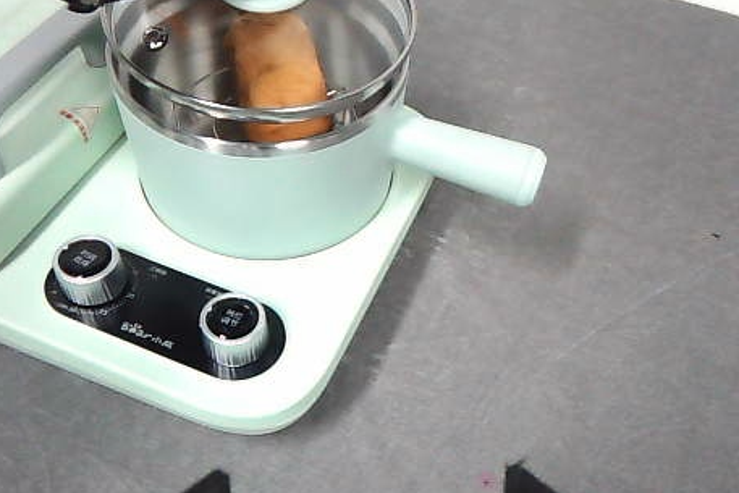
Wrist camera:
<question>For my lab report, what is the width of the knob at (91, 272)? (in centimeters)</question>
<answer>Around 3 cm.</answer>
<question>Next, the distance between the orange-brown potato at (278, 70) and the knob at (91, 272). (in centimeters)</question>
<answer>Around 14 cm.</answer>
